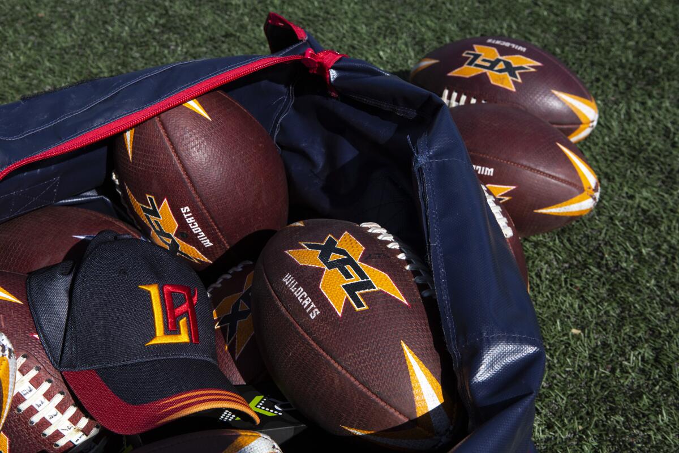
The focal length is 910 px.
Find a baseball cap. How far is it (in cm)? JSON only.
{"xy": [130, 334], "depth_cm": 90.9}
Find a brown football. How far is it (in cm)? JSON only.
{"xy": [509, 81], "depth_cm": 130.0}
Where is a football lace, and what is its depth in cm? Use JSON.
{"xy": [48, 407], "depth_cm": 89.5}
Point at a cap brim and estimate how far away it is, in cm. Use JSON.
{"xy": [153, 393], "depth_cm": 89.0}
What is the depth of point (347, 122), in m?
1.104
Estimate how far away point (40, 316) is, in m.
0.908
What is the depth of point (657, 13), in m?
1.798
